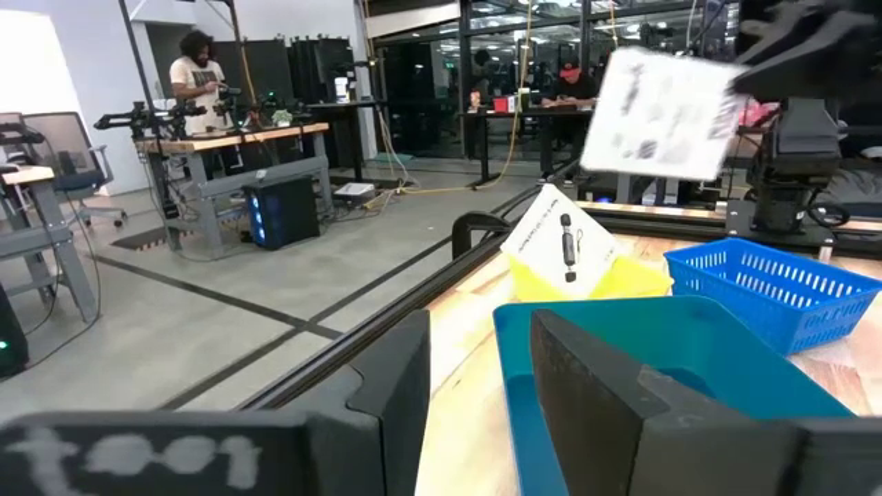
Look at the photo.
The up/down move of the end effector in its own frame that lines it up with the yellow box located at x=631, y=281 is 14.0 cm down.
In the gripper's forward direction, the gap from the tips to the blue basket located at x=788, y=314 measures 23.8 cm.
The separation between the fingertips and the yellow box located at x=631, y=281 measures 42.2 cm.
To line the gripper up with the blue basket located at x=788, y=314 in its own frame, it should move 28.1 cm right and 12.2 cm down.
